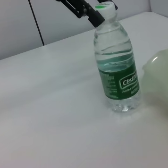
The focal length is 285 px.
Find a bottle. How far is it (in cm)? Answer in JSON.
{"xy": [119, 65], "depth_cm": 42.5}
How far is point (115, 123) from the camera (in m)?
0.46
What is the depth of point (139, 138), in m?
0.42
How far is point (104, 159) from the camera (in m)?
0.40
